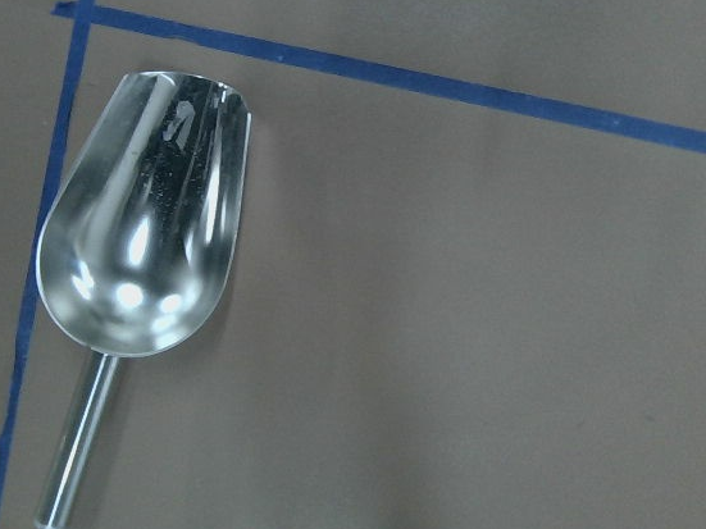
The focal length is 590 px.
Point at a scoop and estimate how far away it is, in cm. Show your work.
Location: (135, 249)
Edges: (37, 259), (190, 335)
Span in the image = sqrt((190 - 37)^2 + (335 - 259)^2) = 171 px
True span ≈ 8.6 cm
Depth = focal length * true span / span in the image = 590 * 8.6 / 171 = 29.7 cm
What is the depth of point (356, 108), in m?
0.310
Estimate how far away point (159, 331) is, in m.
0.304
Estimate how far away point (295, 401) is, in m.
0.330
